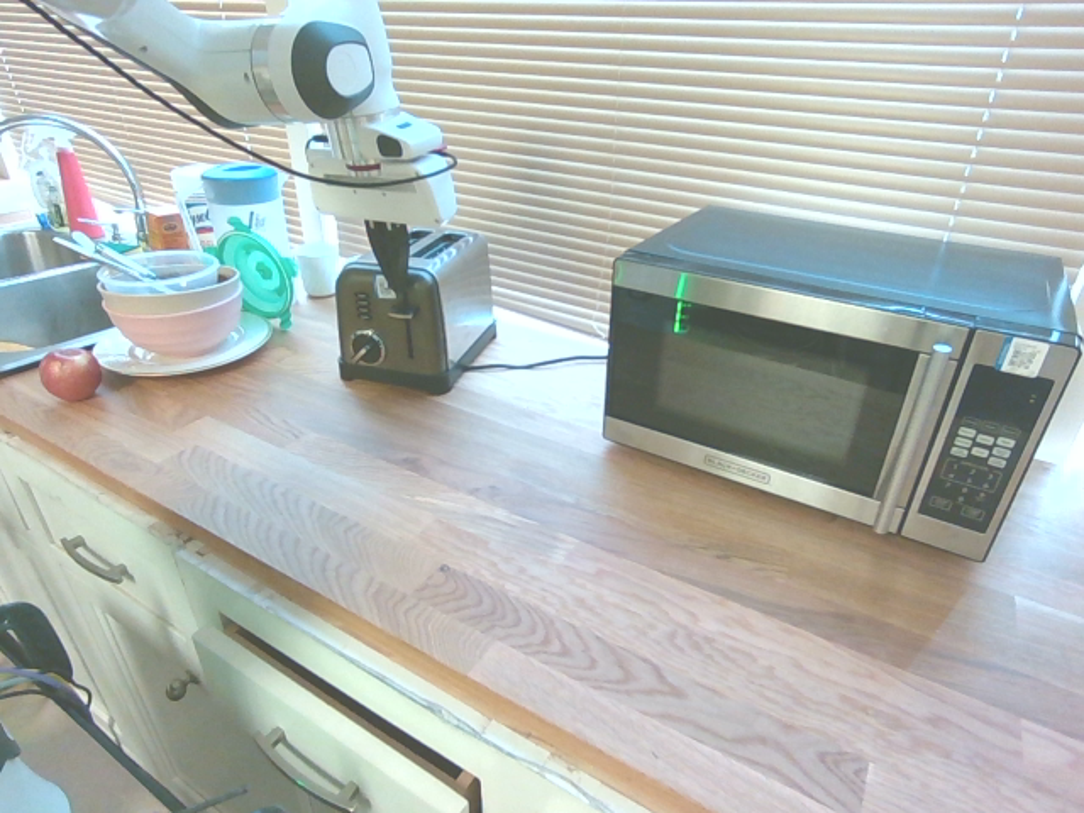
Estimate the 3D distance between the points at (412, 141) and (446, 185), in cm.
6.1
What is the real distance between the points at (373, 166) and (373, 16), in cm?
14.8
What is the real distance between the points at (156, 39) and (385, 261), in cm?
32.7
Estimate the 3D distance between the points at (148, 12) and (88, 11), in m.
0.134
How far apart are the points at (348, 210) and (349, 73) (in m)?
0.203
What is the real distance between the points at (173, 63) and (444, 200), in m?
0.280
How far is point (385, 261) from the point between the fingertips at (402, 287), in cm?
4.1
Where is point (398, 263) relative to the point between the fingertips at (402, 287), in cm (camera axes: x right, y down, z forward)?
0.3, -2.3, -3.5
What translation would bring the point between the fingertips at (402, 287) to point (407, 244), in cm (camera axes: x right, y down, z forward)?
1.4, -4.6, -3.8
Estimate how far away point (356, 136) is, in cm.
72.6
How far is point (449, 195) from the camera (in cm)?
76.1
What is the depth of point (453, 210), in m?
0.770
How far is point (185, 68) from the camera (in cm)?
62.5
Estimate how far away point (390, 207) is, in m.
0.787
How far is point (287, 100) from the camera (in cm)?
63.0
